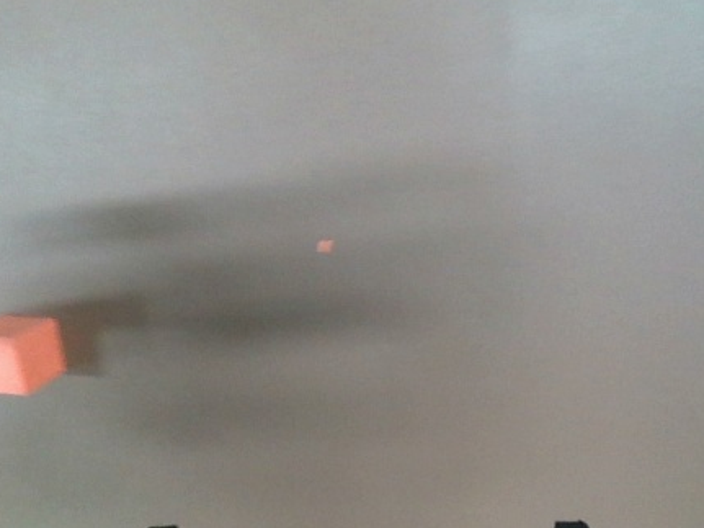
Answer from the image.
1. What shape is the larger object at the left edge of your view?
Block-shaped, like a cube
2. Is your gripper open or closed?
Open, with its tips apart
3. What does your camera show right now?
A plain grey surface with soft shadows across it, an orange block partly cut off at the left edge, a tiny orange piece near the middle, and small dark tips at the bottom edge.
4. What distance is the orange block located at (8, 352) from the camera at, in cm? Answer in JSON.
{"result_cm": 62.1}
